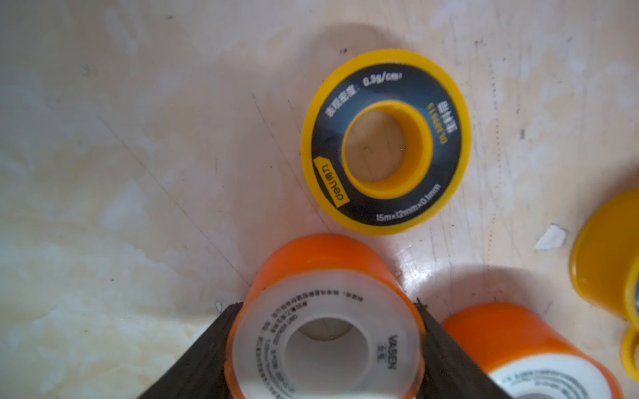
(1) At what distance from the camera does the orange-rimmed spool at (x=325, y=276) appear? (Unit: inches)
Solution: It's about 2.6 inches away.
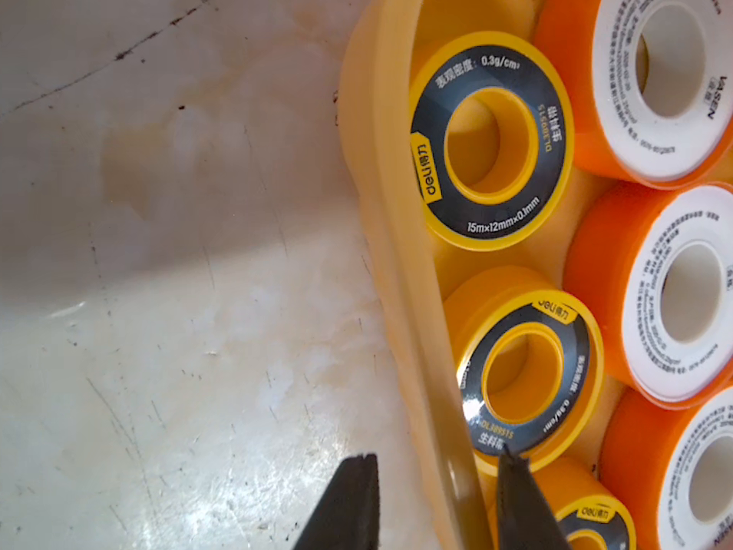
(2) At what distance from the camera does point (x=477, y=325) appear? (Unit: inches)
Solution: It's about 5.5 inches away.
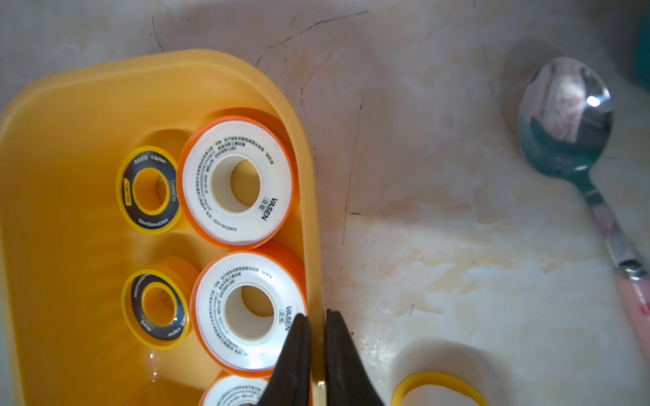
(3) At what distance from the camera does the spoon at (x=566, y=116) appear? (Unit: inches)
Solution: It's about 3.7 inches away.
